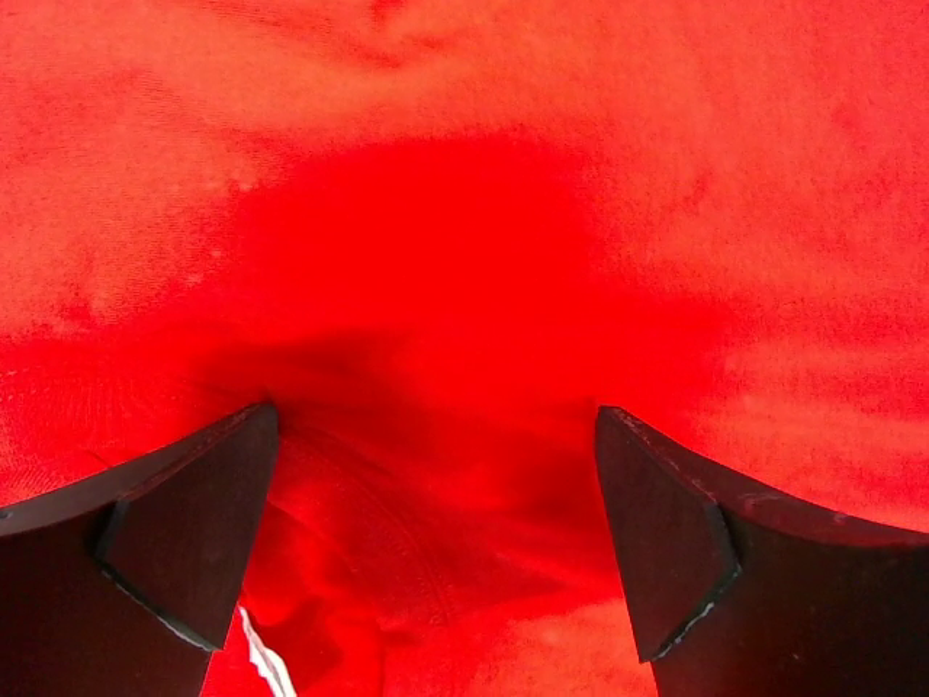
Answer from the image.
What distance along the pointing axis separates the jaws from the red cloth located at (443, 225)? Answer in a sentence. -> The red cloth located at (443, 225) is 2.4 cm ahead.
If I wanted my jaws lined up with the red cloth located at (443, 225), how far would I slide sideways? Tell me briefly. -> Maybe 0.3 cm to the right.
